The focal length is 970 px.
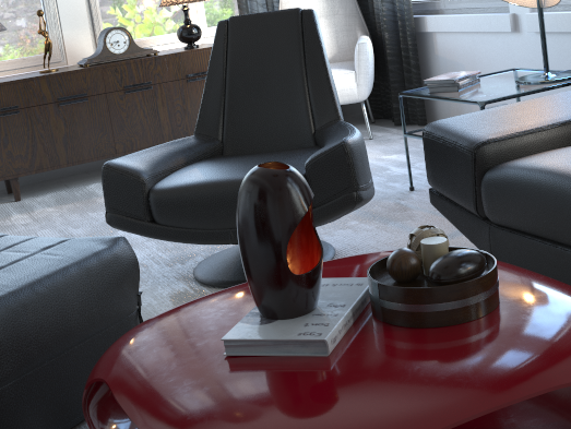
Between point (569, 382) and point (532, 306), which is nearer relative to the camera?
point (569, 382)

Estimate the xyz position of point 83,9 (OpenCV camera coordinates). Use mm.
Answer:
(-1126, -1142, 5347)

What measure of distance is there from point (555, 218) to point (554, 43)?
2074 mm

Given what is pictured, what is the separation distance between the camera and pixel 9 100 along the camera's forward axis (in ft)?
15.8

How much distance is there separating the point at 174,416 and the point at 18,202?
3535mm

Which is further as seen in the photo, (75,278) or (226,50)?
(226,50)

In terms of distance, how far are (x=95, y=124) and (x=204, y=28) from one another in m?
1.03

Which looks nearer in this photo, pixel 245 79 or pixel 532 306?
pixel 532 306

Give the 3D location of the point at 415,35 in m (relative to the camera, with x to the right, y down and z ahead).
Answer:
(0.71, -0.98, 5.20)

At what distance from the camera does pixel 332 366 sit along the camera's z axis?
163 centimetres

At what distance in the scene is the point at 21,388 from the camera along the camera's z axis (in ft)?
7.01

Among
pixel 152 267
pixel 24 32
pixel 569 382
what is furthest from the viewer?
pixel 24 32

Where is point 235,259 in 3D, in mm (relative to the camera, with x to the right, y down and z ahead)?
(-163, 143, 3200)

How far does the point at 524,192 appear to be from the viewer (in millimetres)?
2525

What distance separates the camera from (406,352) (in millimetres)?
1645

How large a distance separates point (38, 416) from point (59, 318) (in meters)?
0.21

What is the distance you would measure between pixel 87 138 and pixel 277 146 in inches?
73.7

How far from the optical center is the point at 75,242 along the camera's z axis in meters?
2.43

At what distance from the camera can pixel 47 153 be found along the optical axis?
4.92 metres

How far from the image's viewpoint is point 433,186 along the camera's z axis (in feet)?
9.74

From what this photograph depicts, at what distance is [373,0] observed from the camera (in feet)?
18.1

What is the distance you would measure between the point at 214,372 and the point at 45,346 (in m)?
0.62

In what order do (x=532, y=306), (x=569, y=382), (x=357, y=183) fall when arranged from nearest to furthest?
1. (x=569, y=382)
2. (x=532, y=306)
3. (x=357, y=183)
